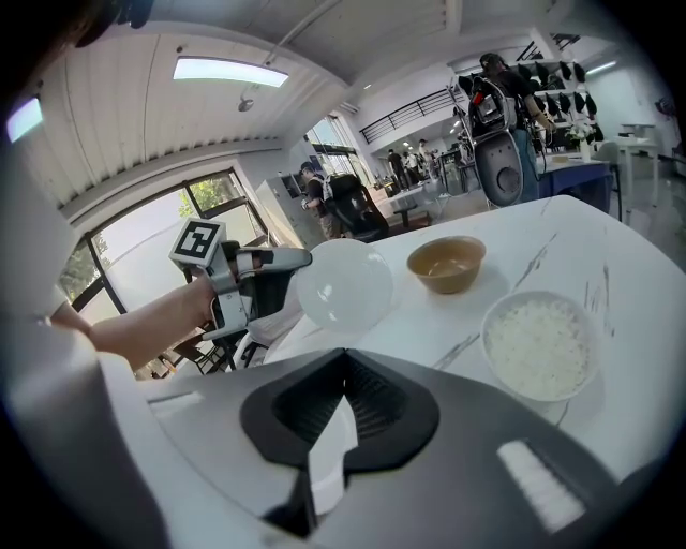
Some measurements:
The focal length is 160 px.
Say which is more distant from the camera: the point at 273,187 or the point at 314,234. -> the point at 314,234
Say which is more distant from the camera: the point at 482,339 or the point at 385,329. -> the point at 385,329
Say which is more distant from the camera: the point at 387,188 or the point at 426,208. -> the point at 387,188
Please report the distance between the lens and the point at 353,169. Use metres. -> ~4.78 m
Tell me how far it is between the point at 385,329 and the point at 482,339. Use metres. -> ~0.13 m
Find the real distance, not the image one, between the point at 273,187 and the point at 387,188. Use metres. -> ~4.24 m
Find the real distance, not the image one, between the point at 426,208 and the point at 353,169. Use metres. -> ~3.25 m
